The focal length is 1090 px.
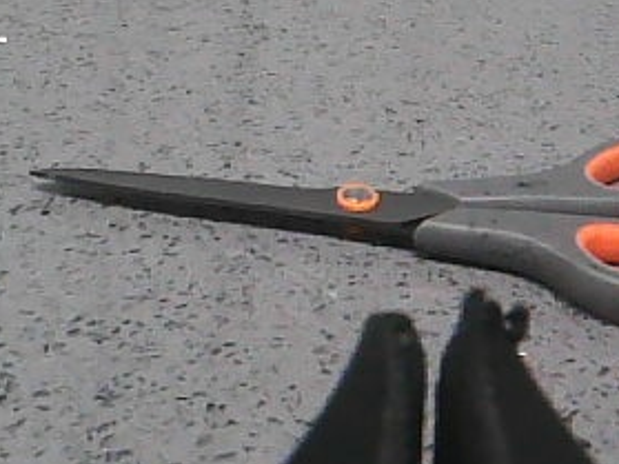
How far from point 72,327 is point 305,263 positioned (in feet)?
0.18

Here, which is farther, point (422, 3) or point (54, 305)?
point (422, 3)

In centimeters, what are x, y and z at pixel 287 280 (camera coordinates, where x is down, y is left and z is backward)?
(1.1, 0.5, -26.4)

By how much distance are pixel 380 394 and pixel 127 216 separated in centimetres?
19.4

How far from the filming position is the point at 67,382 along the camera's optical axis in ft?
0.76

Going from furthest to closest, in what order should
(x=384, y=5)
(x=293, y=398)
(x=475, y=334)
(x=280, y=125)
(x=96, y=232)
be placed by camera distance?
1. (x=384, y=5)
2. (x=280, y=125)
3. (x=96, y=232)
4. (x=293, y=398)
5. (x=475, y=334)

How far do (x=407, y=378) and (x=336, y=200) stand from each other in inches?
7.17

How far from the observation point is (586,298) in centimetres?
25.6

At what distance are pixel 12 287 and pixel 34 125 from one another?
0.07 m

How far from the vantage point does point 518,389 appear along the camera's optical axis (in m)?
0.10

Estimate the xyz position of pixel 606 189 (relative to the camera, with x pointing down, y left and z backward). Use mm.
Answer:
(-11, -79, -285)

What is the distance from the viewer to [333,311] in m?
0.26

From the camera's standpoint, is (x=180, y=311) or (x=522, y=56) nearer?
(x=180, y=311)

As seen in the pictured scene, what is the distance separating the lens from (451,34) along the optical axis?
1.281ft

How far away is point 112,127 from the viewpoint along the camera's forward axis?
320 mm

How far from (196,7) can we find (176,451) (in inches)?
8.45

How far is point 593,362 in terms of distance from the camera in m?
0.24

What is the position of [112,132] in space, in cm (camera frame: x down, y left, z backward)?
(-2.9, 5.6, -31.7)

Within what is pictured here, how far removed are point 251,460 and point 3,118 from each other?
0.15m

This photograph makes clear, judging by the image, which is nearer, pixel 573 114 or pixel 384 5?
pixel 573 114

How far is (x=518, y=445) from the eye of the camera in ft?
0.29

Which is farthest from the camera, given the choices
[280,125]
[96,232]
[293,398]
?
[280,125]

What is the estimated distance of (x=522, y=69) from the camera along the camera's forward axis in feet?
1.21
